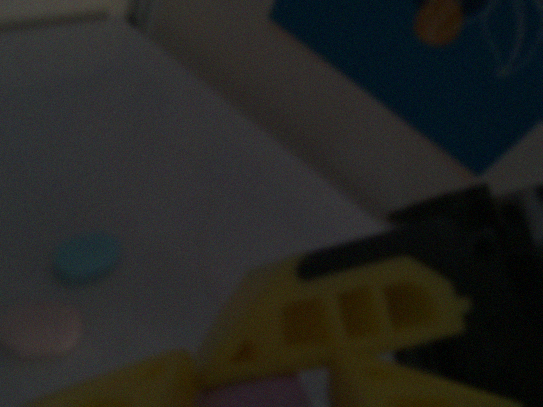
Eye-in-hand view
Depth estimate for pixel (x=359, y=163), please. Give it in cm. 71.4 cm.
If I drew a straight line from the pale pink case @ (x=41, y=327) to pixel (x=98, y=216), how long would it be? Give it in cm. 14.1 cm.
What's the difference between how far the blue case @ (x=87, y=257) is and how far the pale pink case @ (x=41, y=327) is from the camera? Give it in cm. 5.1 cm.
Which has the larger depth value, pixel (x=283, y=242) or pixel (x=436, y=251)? Pixel (x=283, y=242).
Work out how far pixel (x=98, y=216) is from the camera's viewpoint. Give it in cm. 43.4 cm.
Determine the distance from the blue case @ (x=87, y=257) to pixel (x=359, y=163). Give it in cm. 48.1 cm.
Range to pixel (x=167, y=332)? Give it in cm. 38.3 cm.
